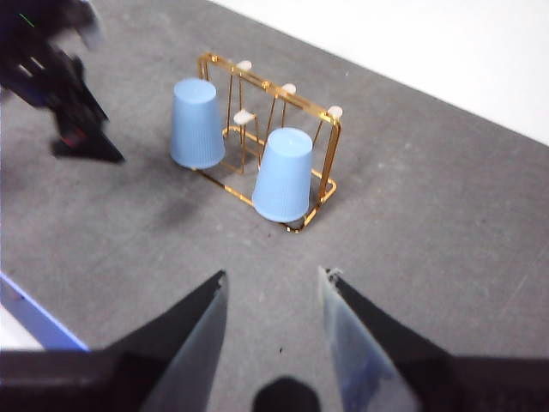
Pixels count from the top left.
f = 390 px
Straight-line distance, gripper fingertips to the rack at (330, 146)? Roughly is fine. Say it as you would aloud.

Fifteen inches

